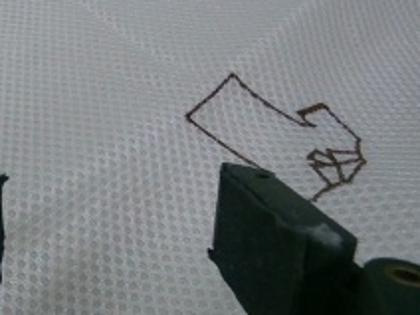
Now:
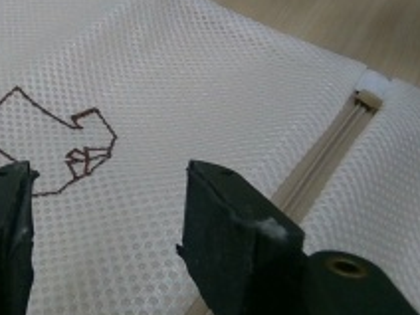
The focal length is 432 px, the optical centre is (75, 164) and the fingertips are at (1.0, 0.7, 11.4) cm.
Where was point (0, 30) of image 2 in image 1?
[198, 9]
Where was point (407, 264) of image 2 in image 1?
out of view
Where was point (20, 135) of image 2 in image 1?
[246, 130]
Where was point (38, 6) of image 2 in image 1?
out of view
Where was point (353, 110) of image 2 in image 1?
out of view
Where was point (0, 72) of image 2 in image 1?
[209, 56]
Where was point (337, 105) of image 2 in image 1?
out of view
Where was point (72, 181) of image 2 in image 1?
[327, 188]
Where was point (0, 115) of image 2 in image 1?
[219, 105]
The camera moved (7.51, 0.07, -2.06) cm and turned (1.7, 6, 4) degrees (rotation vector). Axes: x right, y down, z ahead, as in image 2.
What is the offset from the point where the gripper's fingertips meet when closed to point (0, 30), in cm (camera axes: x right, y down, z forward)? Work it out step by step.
In image 1: (198, 9)
Lens distortion: small
Without the rotation = (198, 9) rotated by (-1.7, -6, -4) degrees = (139, 20)
Disparity in x = 139 - 0 = 139 px
Pixels from centre = 139 - 75 = 64 px
Depth = (focal length * move right - pixels from centre * move ahead) / disparity = (432 * 7.51 - 64 * (-2.06)) / 139 = (3244.32 - (-131.84)) / 139 = 3376.16 / 139 = 24.3 cm
Right of the camera = (x - centre x) * depth / focal length = (0 - 75) * 24.3 / 432 = -4.2 cm
Down from the camera = (y - centre y) * depth / focal length = (30 - 164) * 24.3 / 432 = -7.5 cm
From the fingertips = (right, down, depth) - fingertips = (-4.2, -7.5, 24.3) - (1.0, 0.7, 11.4) = (-5.2, -8.2, 12.9) cm
Between the fingers? no
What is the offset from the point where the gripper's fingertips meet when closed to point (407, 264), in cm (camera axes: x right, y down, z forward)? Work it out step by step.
In image 1: out of view, so can't triangulate
Depth by eye: about 17.0 cm
Right of the camera = (x - centre x) * depth / focal length = (407 - 75) * 17.0 / 432 = 13.1 cm
Down from the camera = (y - centre y) * depth / focal length = (264 - 164) * 17.0 / 432 = 3.9 cm
From the fingertips = (right, down, depth) - fingertips = (13.1, 3.9, 17.0) - (1.0, 0.7, 11.4) = (12.1, 3.2, 5.6) cm
Between the fingers? no
